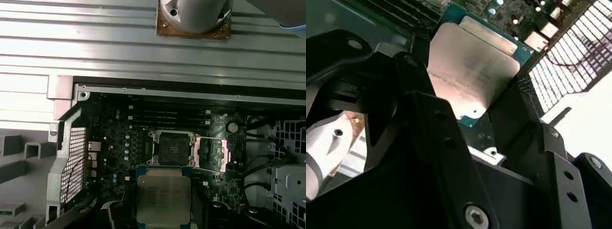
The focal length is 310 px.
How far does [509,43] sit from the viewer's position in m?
0.138

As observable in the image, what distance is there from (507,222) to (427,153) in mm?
25

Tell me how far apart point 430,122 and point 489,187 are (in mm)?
23

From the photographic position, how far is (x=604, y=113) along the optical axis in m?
0.479

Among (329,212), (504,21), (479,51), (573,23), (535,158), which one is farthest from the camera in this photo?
(504,21)

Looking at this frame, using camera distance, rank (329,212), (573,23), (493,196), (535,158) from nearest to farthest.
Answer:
(329,212), (493,196), (535,158), (573,23)

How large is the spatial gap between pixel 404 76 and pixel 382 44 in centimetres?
2.9

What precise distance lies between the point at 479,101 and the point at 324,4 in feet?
0.880

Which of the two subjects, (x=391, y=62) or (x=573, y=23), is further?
(x=573, y=23)

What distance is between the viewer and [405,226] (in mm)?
64

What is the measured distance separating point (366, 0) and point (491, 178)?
0.315 meters

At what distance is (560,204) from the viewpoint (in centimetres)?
8.1

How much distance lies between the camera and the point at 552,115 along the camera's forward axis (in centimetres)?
28.0

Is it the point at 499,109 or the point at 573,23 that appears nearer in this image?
the point at 499,109

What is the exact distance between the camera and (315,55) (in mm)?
89

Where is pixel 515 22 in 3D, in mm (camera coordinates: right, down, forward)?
(64, -105, 352)

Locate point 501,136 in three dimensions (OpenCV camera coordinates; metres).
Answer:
(0.019, 0.010, 0.142)

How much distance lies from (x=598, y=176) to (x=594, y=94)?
0.157 m

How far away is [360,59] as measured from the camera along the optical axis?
98 mm

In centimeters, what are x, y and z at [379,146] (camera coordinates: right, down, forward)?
(-2.5, 1.0, 9.8)

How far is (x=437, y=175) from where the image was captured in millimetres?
69

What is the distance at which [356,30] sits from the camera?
33.9cm

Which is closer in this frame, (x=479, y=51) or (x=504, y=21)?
(x=479, y=51)
